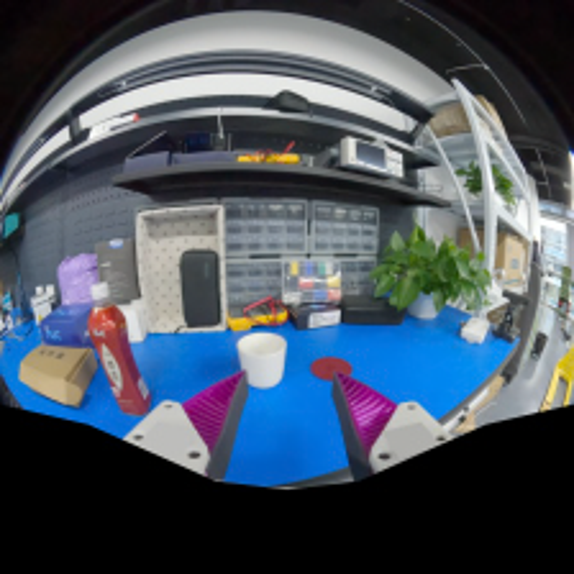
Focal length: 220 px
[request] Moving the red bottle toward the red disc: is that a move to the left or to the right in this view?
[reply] right
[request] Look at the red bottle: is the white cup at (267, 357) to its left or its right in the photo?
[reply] right
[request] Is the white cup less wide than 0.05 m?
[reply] No.
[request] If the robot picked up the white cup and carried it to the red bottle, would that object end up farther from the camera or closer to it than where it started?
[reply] closer
